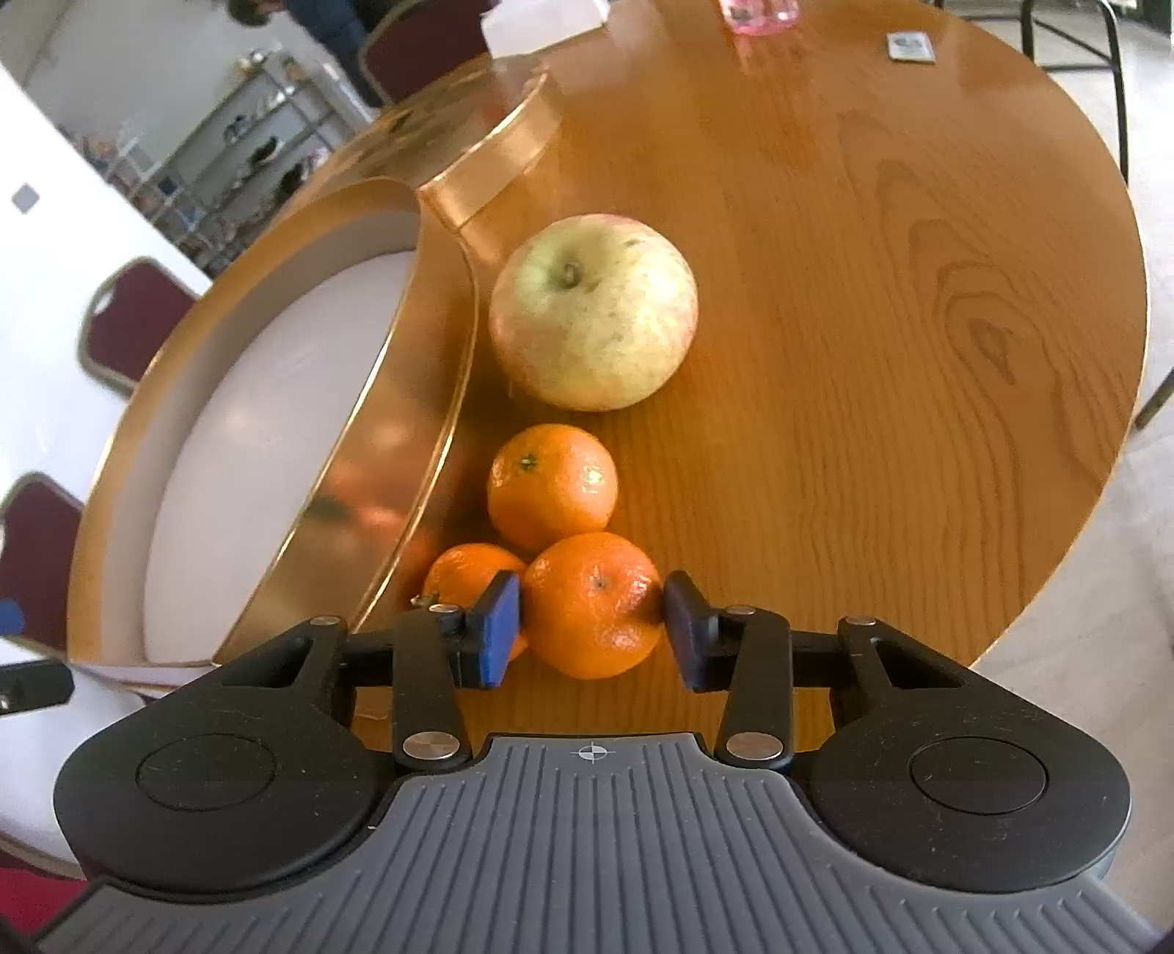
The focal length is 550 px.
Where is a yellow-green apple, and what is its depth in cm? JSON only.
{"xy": [593, 312], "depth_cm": 17.2}
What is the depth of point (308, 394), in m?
0.31
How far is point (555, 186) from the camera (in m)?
0.34
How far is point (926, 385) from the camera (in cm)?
17.6
